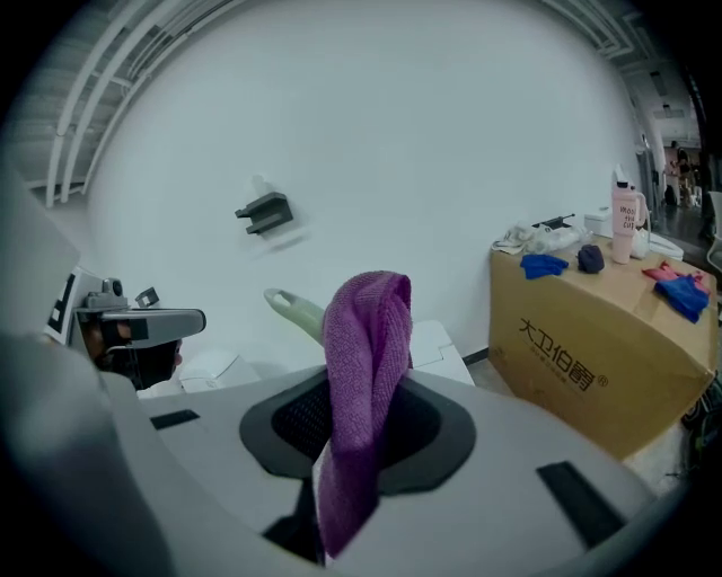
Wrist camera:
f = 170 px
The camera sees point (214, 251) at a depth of 57.7 centimeters.
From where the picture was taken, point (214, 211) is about 52.0 centimeters away.
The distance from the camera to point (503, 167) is 47.4 centimeters.
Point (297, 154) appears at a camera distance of 47.6 centimeters.
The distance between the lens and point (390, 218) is 56.1 centimeters.
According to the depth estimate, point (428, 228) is 57.2 centimeters from the camera.
